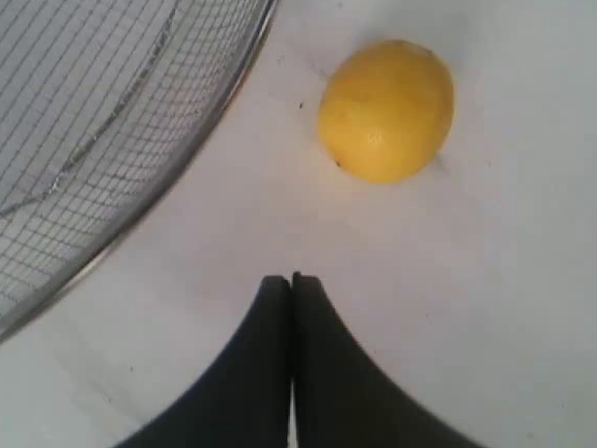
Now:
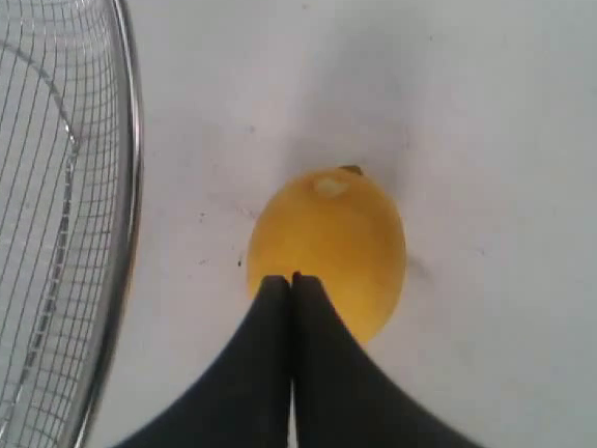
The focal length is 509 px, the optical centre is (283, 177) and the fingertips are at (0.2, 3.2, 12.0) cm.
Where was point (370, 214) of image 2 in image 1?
[440, 79]
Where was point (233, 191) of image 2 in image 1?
[312, 47]
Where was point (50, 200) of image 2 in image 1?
out of view
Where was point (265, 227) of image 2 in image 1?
[348, 71]
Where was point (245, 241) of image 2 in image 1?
[309, 90]
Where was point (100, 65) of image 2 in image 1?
out of view
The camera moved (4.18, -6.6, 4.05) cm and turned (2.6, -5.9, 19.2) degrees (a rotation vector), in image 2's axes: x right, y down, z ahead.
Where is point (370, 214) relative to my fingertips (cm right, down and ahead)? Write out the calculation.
Match in image 1: (440, 79)
Lens distortion: small
With the camera's turn undone = (440, 79) rotated by (-2.6, 5.9, -19.2) degrees = (458, 43)
Shift in y = 43 - 214 = -171 px
Pixels from centre = 43 - 177 = -134 px
Depth = (focal length * move down - pixels from centre * move ahead) / shift = (509 * (-6.6) - (-134) * 4.05) / (-171) = (-3359.4 - (-542.7)) / (-171) = -2816.7 / (-171) = 16.5 cm
Right of the camera = (x - centre x) * depth / focal length = (370 - 283) * 16.5 / 509 = 2.8 cm
Down from the camera = (y - centre y) * depth / focal length = (214 - 177) * 16.5 / 509 = 1.2 cm
Offset = (right, down, depth) - fingertips = (2.8, 1.2, 16.5) - (0.2, 3.2, 12.0) = (2.6, -2.0, 4.5) cm
Would the fingertips close on that exact spot? no
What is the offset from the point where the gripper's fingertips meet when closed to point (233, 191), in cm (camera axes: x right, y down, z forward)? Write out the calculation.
Match in image 1: (312, 47)
Lens distortion: small
With the camera's turn undone = (312, 47) rotated by (-2.6, 5.9, -19.2) degrees = (323, 59)
Shift in y = 59 - 191 = -132 px
Pixels from centre = 59 - 177 = -118 px
Depth = (focal length * move down - pixels from centre * move ahead) / shift = (509 * (-6.6) - (-118) * 4.05) / (-132) = (-3359.4 - (-477.9)) / (-132) = -2881.5 / (-132) = 21.8 cm
Right of the camera = (x - centre x) * depth / focal length = (233 - 283) * 21.8 / 509 = -2.1 cm
Down from the camera = (y - centre y) * depth / focal length = (191 - 177) * 21.8 / 509 = 0.6 cm
Offset = (right, down, depth) - fingertips = (-2.1, 0.6, 21.8) - (0.2, 3.2, 12.0) = (-2.3, -2.6, 9.8) cm
Would the fingertips close on that exact spot? no
